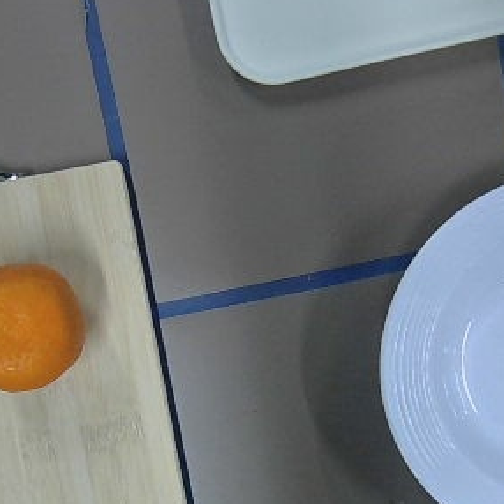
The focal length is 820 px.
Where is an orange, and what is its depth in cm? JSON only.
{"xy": [16, 319], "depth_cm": 43.0}
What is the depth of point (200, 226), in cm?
50.3
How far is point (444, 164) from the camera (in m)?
0.50
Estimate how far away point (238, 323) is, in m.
0.51
